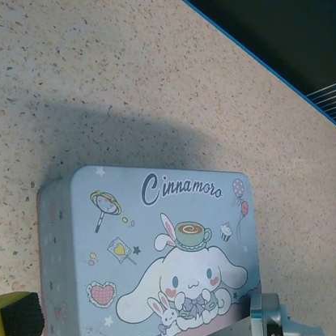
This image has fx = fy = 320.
Seen from the wrist camera, the tin @ x=158, y=243 is offset from the fingertips by 1.0 inches to the left.
The gripper's remaining advance to be level with the tin @ x=158, y=243 is 4.5 inches.
